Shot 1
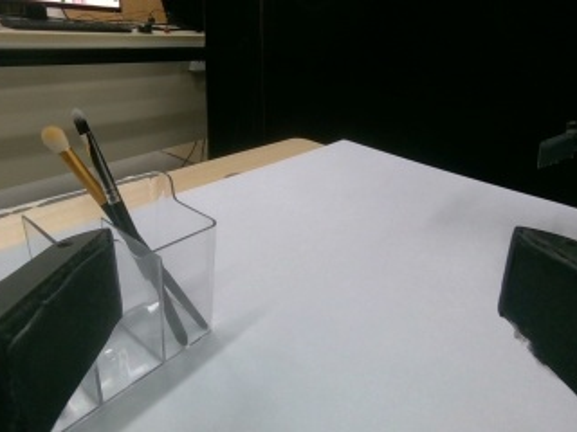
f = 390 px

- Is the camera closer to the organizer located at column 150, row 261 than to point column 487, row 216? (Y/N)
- Y.
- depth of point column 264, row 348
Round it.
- 26 cm.
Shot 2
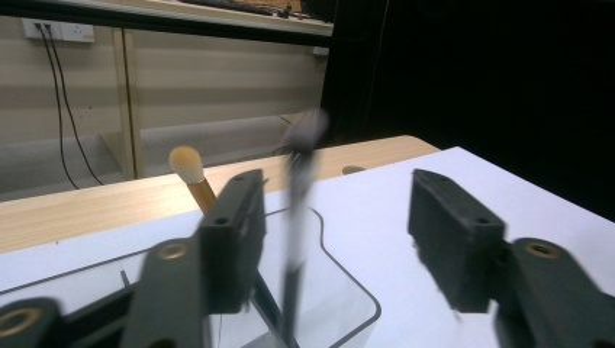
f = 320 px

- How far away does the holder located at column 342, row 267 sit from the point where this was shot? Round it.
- 15 cm.
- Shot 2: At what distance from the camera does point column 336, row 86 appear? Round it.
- 137 cm.
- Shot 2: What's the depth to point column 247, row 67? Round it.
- 151 cm.
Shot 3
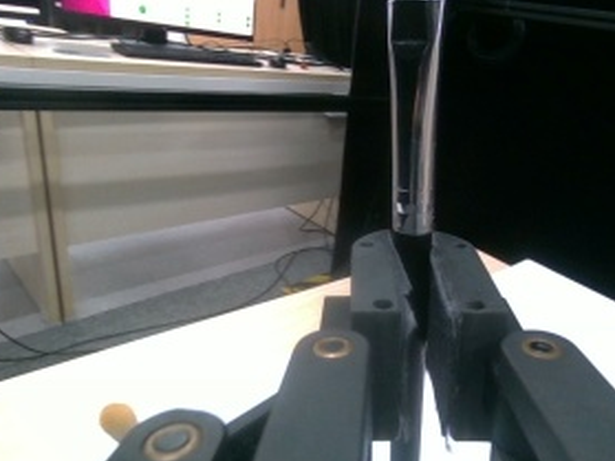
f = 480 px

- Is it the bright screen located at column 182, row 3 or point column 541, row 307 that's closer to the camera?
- Point column 541, row 307.
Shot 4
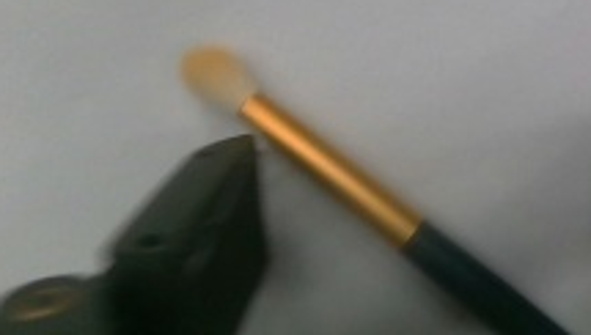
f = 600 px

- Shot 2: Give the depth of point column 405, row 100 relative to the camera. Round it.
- 146 cm.
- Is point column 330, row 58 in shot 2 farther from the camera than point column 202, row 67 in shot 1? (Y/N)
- N.
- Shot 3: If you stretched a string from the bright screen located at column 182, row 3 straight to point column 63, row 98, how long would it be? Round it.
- 85 cm.
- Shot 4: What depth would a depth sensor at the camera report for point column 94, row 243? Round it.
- 11 cm.
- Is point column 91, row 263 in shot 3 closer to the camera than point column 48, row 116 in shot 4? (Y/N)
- N.
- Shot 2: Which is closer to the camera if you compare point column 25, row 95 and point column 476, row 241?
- Point column 476, row 241.
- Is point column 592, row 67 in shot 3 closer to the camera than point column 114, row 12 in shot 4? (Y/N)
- N.
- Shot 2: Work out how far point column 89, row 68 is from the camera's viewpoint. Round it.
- 108 cm.
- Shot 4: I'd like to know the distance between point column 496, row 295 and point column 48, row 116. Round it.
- 8 cm.
